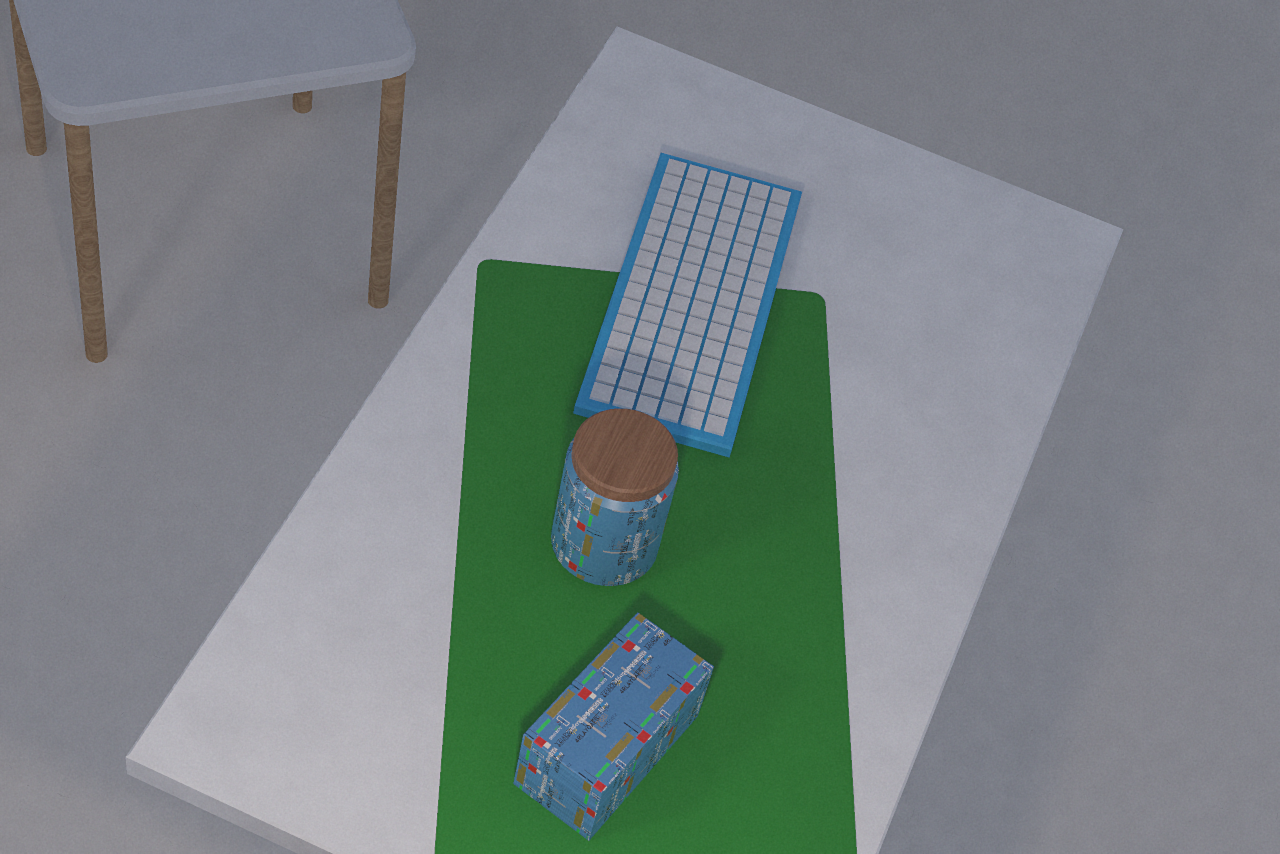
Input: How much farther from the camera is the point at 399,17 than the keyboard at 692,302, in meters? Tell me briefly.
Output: 0.80 m.
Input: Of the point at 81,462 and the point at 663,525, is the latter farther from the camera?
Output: No
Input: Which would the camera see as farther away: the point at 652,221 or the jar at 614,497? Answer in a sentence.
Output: It would be the point at 652,221.
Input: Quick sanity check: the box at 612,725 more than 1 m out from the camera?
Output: Yes
